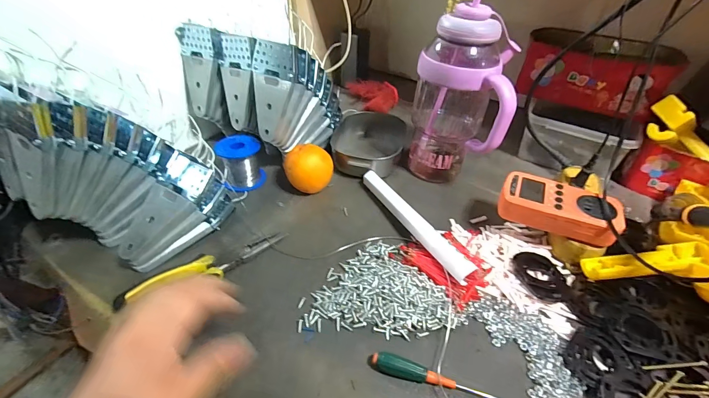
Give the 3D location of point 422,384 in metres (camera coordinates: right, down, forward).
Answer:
(0.063, 0.172, 0.308)

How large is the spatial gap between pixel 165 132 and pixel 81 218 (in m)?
0.214

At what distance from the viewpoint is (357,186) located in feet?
1.702

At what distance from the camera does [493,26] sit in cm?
41.5

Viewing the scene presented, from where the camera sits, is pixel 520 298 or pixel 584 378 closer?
pixel 584 378

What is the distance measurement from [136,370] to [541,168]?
626mm

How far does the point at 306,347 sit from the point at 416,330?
11.3 cm

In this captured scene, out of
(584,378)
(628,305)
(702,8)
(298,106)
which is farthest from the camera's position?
(702,8)

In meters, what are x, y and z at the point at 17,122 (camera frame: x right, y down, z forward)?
(-0.328, -0.074, 0.324)

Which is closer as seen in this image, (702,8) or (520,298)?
(520,298)

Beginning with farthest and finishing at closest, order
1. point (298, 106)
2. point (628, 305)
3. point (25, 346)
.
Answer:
point (25, 346)
point (298, 106)
point (628, 305)

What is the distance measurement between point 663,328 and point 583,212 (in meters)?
0.133

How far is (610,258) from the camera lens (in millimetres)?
386

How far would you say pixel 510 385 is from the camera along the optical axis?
308mm

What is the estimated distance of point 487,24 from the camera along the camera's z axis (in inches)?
16.37

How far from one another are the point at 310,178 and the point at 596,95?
489mm

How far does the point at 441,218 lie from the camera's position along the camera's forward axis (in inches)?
18.69

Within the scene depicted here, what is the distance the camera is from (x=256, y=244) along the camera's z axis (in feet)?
1.381

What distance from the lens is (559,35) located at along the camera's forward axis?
22.99 inches

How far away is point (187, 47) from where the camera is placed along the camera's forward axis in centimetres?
52.1

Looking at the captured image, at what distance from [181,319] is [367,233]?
25.7 cm

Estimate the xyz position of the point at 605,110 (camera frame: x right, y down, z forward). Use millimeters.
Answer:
(409, -144, 542)

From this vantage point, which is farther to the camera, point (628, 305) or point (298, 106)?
point (298, 106)
